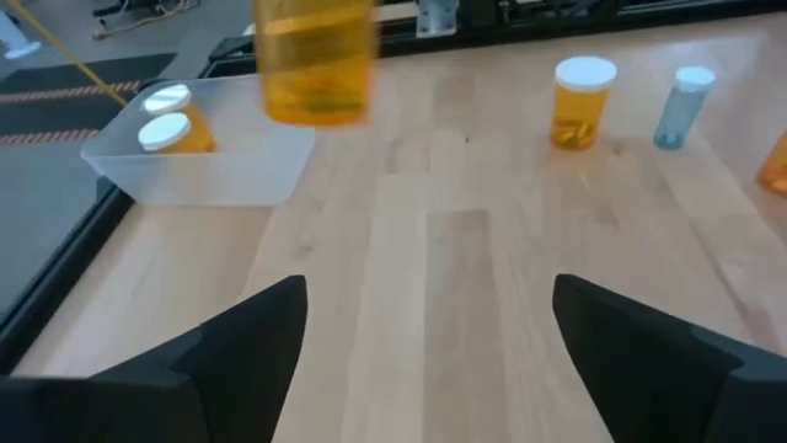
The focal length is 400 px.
If a pointer landed on the round white cap located at (170,97) when it was meant for the small pale bottle located at (695,78), which direction would correct it, right or left? right
If the small pale bottle located at (695,78) is going to bump into the round white cap located at (170,97) by moving sideways, it has to move which way in the picture, left or right? left
